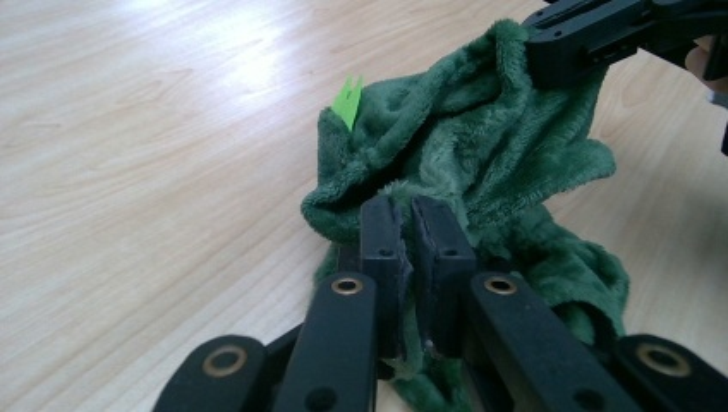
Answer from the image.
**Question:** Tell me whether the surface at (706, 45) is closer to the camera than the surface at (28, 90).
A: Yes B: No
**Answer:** A

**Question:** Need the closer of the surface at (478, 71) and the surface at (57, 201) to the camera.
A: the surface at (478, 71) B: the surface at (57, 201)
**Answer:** A

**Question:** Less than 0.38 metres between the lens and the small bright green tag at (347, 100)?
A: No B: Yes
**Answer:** B

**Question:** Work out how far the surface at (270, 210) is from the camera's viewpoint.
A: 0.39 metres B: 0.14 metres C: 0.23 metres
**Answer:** C

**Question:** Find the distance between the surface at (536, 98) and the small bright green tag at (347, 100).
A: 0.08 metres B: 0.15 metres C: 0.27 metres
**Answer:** A

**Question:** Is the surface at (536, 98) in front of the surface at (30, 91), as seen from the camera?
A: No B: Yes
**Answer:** B

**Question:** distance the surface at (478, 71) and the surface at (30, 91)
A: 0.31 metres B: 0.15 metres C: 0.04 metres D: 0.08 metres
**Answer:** A

